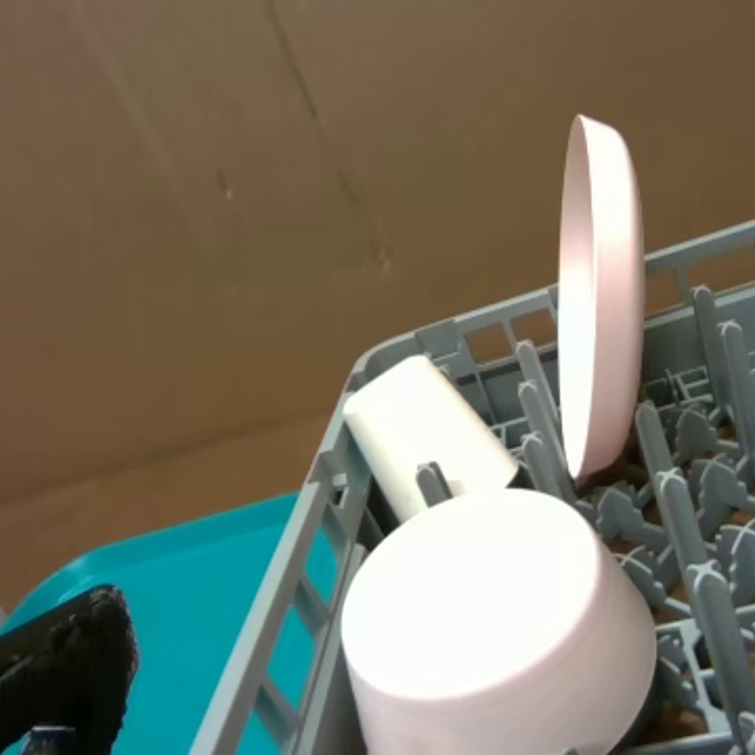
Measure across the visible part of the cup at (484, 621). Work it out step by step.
Actual size ≈ 11.1 cm
Endpoints: (342, 621), (651, 621)
Apparent size = 651 − 342 = 309 px
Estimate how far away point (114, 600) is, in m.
0.091
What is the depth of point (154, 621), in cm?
46.2
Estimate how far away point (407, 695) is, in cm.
20.8
